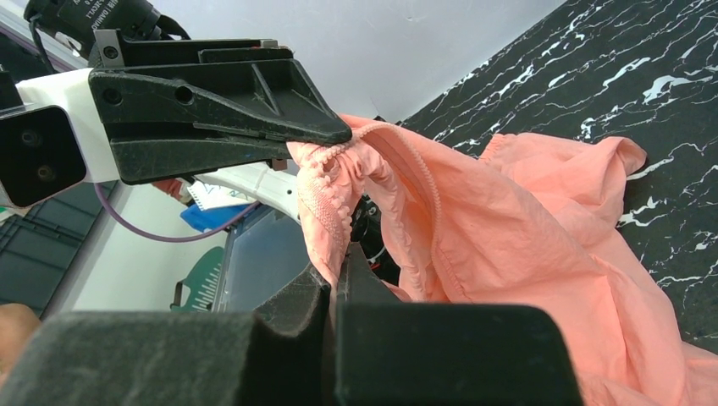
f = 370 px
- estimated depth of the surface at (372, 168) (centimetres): 15.8
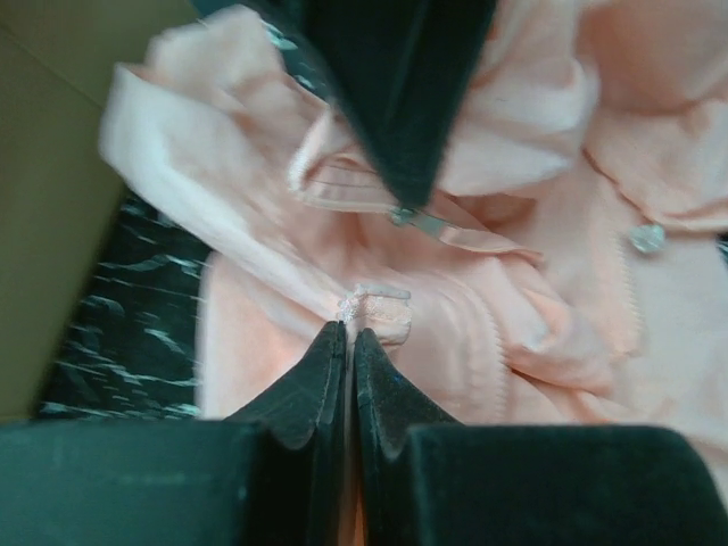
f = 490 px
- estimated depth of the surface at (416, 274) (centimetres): 23.1
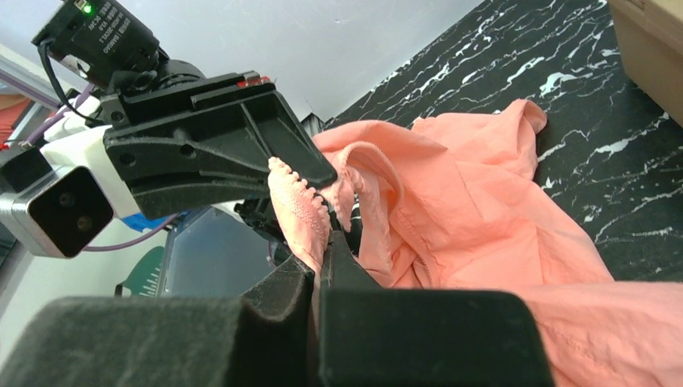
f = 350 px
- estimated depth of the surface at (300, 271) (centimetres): 9.6
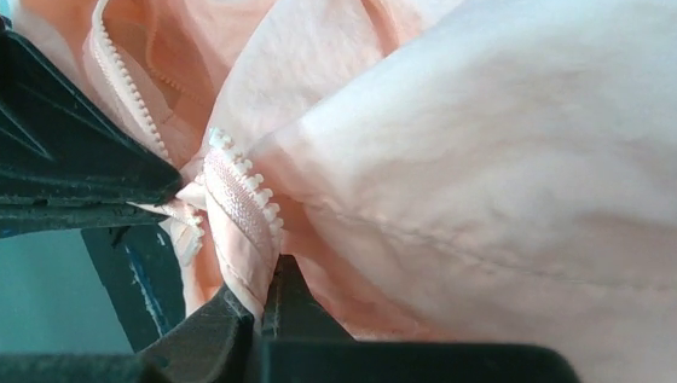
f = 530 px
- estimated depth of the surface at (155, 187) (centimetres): 15.0
